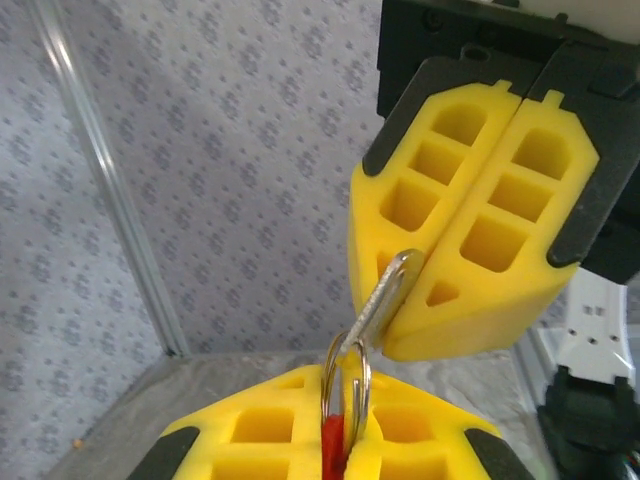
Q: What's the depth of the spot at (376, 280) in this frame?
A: The camera is separated from the spot at (376, 280) by 82 mm.
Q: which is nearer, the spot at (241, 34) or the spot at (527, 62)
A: Between the spot at (527, 62) and the spot at (241, 34), the nearer to the camera turns out to be the spot at (527, 62).
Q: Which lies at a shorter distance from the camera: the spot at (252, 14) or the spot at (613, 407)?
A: Of the two, the spot at (252, 14) and the spot at (613, 407), the one nearest the camera is the spot at (613, 407).
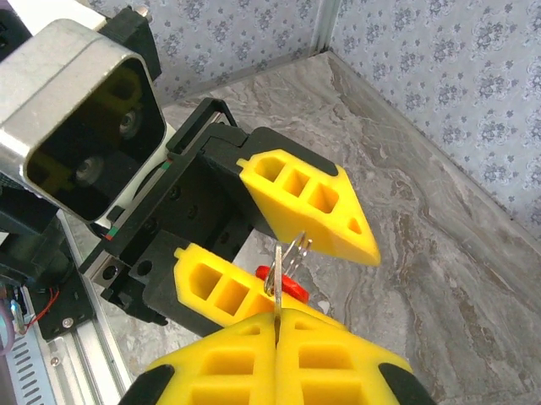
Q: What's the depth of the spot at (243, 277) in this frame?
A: The camera is separated from the spot at (243, 277) by 115 mm.
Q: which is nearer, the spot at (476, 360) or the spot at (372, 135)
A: Between the spot at (372, 135) and the spot at (476, 360), the nearer to the camera turns out to be the spot at (476, 360).
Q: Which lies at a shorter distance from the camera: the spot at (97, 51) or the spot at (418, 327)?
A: Of the two, the spot at (97, 51) and the spot at (418, 327), the one nearest the camera is the spot at (97, 51).
